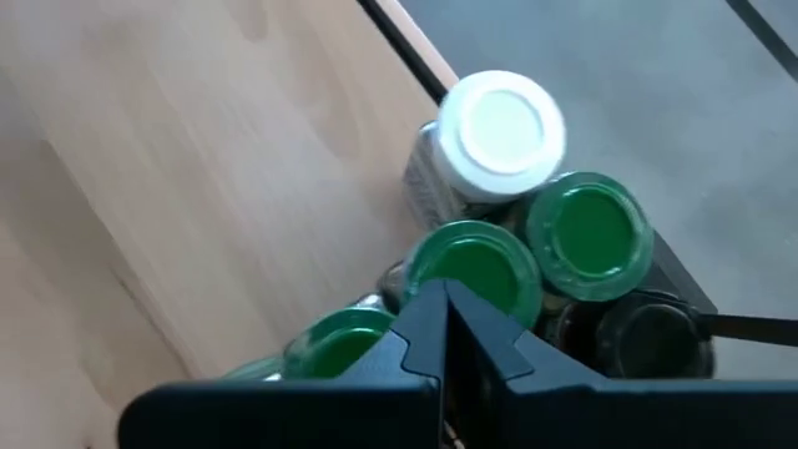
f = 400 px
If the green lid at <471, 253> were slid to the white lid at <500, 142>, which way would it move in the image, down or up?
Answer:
Up.
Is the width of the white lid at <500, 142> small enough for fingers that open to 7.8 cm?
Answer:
Yep.
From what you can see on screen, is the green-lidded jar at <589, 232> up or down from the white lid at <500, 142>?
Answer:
Down.
